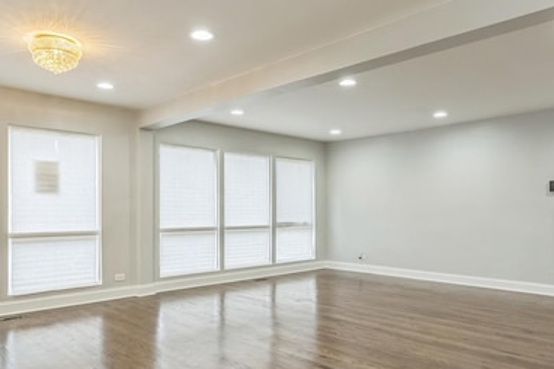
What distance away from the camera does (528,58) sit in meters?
4.35

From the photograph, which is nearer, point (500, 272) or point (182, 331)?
point (182, 331)

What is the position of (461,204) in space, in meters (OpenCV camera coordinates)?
(3.16, 0.35, 7.45)

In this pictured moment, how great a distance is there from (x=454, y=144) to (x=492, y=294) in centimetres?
260

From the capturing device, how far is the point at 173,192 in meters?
6.93

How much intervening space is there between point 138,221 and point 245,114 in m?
2.31

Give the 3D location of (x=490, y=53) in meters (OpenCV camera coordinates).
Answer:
(2.00, -1.22, 4.15)

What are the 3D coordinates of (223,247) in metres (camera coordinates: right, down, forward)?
(-0.96, 1.13, 7.53)

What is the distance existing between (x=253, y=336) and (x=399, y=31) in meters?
3.09

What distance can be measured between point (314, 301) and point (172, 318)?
6.70ft

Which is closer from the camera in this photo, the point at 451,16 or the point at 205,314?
the point at 451,16

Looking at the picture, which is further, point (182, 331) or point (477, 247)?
point (477, 247)

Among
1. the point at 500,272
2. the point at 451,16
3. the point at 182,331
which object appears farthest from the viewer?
the point at 500,272

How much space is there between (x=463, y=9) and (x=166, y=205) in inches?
200

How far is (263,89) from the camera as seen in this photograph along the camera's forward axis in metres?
4.56

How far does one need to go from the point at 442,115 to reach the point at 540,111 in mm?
1376

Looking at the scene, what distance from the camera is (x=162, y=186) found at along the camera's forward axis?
22.2ft

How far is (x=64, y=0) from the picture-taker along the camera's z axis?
10.1 feet

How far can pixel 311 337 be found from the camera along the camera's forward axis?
4239 millimetres

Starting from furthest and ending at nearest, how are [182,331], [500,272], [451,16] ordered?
[500,272]
[182,331]
[451,16]

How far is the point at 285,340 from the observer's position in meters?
4.13

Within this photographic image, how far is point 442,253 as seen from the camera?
7.63m

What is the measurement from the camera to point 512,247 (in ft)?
22.4
